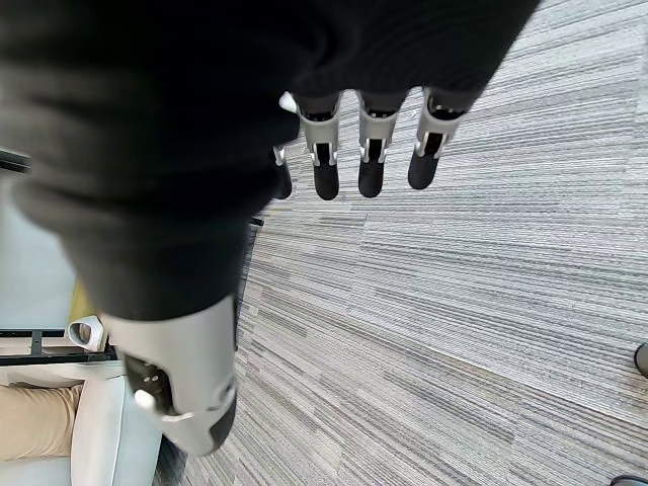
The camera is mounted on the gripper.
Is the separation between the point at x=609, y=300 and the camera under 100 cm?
yes

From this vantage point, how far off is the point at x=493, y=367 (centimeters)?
56.9 cm or so.

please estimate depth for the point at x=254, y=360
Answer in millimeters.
1112 mm.

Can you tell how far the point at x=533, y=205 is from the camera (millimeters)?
About 568 mm from the camera.

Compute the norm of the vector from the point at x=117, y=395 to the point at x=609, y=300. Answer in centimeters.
About 146.7 cm.

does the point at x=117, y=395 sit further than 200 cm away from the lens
no

